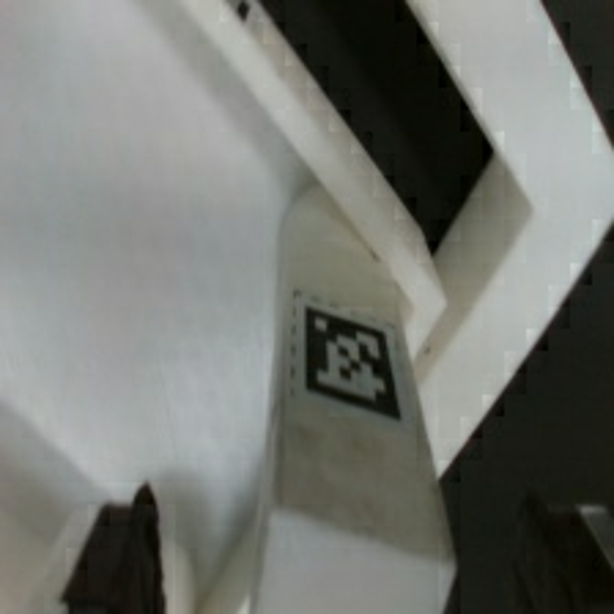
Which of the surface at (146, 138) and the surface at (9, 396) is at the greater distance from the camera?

The surface at (9, 396).

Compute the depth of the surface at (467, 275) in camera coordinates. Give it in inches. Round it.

5 inches.

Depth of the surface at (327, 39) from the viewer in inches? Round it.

5 inches.

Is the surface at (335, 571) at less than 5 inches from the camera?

Yes.

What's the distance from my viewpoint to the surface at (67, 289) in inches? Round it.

6 inches.

